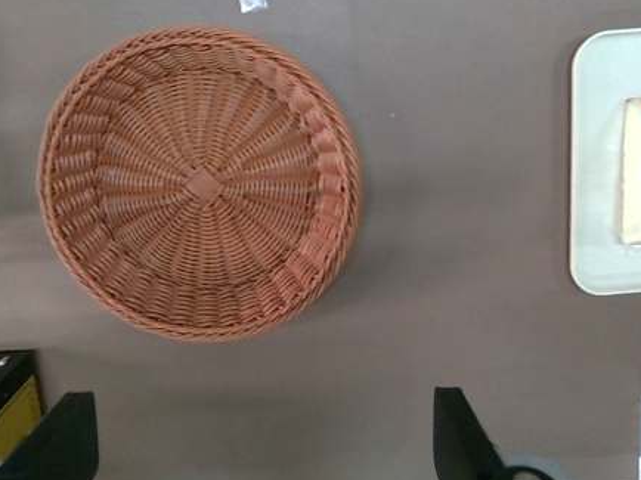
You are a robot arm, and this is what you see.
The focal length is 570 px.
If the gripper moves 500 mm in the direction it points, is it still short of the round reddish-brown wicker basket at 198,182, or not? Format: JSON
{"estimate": false}

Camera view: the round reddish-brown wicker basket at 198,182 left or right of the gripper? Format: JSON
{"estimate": "left"}

